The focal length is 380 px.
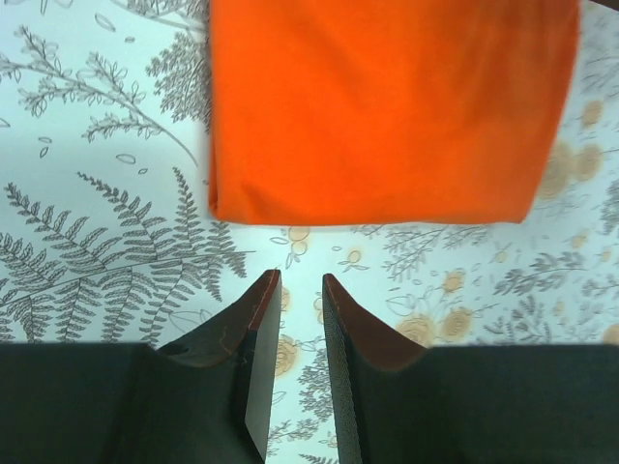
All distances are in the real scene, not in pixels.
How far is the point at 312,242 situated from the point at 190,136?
3.61 inches

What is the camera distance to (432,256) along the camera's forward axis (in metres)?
0.268

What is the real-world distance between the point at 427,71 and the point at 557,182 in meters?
0.170

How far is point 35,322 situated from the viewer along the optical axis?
0.603 ft

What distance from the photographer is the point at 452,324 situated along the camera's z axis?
29.1 centimetres

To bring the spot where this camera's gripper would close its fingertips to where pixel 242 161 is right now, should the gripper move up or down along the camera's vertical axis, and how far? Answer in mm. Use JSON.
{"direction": "up", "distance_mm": 54}

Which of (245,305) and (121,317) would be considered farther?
(121,317)

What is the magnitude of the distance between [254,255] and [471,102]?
15.4 cm

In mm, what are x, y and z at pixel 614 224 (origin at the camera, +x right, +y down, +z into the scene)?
(283, -10, 339)

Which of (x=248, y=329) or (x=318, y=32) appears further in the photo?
(x=318, y=32)

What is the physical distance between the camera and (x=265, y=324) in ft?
0.311

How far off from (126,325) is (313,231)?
0.380ft

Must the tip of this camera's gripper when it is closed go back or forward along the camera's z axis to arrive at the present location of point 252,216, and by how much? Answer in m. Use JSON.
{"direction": "forward", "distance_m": 0.051}

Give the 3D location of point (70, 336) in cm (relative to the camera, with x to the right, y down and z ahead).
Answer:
(-11.8, 5.2, 19.1)

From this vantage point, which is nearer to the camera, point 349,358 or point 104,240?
point 349,358

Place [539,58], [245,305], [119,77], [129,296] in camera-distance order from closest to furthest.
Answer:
[245,305]
[119,77]
[129,296]
[539,58]

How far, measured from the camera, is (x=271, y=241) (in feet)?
0.720

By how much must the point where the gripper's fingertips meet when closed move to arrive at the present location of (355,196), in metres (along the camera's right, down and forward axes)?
(0.031, -0.040, 0.062)

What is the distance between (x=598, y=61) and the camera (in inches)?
11.12

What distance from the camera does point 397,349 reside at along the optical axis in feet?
0.246

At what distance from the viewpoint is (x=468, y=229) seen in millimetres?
274

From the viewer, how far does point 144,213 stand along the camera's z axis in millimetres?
191

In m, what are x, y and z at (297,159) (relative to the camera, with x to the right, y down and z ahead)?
(-0.002, -0.039, 0.195)

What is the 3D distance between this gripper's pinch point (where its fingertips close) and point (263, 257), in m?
0.074

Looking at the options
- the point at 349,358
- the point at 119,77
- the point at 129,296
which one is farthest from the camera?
the point at 129,296

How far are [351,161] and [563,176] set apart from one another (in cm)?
20.4

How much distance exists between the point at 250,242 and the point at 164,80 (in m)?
0.092
